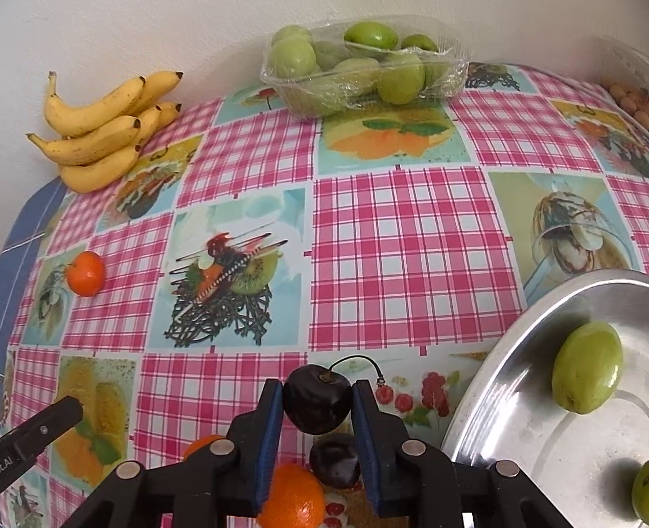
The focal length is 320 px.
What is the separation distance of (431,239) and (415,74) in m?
0.150

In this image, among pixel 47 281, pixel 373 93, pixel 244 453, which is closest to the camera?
pixel 244 453

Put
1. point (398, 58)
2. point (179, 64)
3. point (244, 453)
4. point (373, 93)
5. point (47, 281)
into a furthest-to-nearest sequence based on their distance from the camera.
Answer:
point (179, 64), point (47, 281), point (373, 93), point (398, 58), point (244, 453)

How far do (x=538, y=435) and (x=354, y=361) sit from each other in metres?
0.109

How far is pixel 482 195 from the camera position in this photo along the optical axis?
0.190 meters

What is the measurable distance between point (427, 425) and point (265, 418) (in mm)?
87

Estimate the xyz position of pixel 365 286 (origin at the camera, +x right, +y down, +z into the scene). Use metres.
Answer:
(0.023, 0.013, 0.177)

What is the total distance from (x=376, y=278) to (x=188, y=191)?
0.184 m

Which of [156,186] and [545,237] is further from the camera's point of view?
[156,186]

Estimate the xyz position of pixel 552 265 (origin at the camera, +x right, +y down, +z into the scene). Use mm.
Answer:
(140, -4, 157)

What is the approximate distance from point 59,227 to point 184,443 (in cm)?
37.1

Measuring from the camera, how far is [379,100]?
0.255 metres

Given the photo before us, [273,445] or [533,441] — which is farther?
[533,441]

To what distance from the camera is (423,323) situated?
159 millimetres

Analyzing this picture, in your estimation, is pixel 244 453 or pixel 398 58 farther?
pixel 398 58

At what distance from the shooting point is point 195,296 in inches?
7.93

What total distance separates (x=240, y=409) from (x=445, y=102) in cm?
29.6

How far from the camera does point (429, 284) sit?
17.0 cm

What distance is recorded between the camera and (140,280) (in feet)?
0.731

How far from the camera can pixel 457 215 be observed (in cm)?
18.7

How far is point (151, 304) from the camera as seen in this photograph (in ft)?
0.684

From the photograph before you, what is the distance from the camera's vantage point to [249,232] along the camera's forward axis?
0.217m

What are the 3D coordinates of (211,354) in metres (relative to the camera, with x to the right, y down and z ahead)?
(-0.069, 0.054, 0.176)
